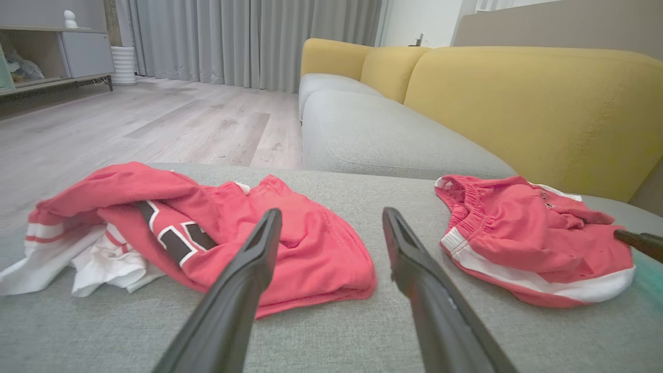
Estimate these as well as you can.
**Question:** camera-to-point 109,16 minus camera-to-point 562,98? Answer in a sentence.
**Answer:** Depth-wise, point 109,16 exceeds point 562,98 by 163.1 cm.

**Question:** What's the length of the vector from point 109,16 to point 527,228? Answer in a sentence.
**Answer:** As the crow flies, point 109,16 to point 527,228 is 355.6 cm.

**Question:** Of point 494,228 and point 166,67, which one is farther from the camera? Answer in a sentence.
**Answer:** Between point 494,228 and point 166,67, the one that lies farther from the camera is point 166,67.

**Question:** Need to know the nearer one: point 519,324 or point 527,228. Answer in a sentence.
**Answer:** From the camera's viewpoint, the closer of point 519,324 and point 527,228 is point 519,324.

